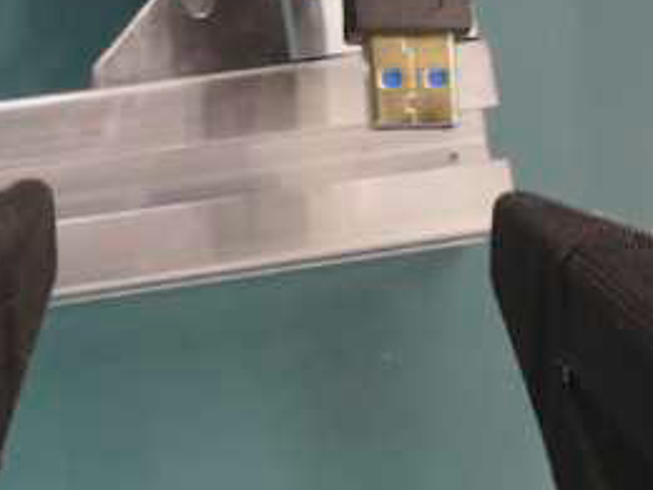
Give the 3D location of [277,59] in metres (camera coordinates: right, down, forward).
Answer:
(-0.007, -0.028, 0.241)

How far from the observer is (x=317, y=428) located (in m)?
0.264

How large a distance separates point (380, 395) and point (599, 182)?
0.053 metres

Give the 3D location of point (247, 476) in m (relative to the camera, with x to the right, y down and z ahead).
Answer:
(-0.013, 0.037, 0.261)

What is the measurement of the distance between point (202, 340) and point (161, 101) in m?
0.046

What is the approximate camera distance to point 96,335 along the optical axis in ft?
0.846

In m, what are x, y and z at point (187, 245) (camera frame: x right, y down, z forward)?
(-0.021, 0.000, 0.236)

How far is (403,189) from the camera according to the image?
0.243 meters

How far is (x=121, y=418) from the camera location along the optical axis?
0.258m

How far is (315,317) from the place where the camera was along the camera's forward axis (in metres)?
0.265

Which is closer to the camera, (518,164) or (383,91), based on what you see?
(383,91)

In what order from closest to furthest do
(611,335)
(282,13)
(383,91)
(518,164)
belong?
(611,335)
(383,91)
(282,13)
(518,164)

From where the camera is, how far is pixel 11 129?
231 millimetres

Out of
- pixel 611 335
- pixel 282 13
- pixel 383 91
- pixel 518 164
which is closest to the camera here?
pixel 611 335

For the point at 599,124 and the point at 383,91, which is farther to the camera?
the point at 599,124

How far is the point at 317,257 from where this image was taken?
0.241 m

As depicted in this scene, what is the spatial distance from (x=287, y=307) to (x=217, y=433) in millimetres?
23

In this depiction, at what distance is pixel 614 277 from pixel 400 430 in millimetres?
140

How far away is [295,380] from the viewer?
0.264 metres

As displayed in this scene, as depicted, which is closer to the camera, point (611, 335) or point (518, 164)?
point (611, 335)

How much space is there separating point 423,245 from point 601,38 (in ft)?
0.197

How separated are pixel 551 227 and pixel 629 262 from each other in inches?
0.52

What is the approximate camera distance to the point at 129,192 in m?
0.236
